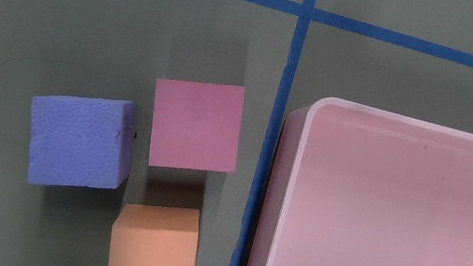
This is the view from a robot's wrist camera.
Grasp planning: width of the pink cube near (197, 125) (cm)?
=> 6.0
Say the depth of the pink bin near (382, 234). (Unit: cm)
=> 37.2
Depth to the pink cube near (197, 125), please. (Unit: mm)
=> 294
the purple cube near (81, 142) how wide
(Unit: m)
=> 0.070
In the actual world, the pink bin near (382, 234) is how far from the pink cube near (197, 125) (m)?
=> 0.195
